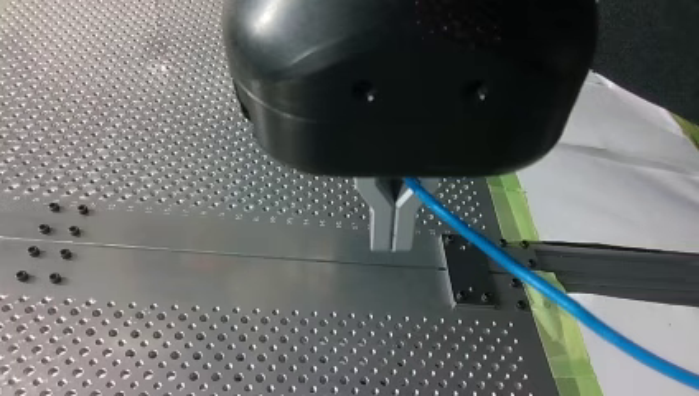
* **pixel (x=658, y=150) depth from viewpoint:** 84.3 centimeters
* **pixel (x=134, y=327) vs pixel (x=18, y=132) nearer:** pixel (x=134, y=327)
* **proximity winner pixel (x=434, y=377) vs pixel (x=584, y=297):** pixel (x=434, y=377)
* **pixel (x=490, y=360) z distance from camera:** 53.0 centimeters
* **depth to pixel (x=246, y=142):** 67.7 centimeters
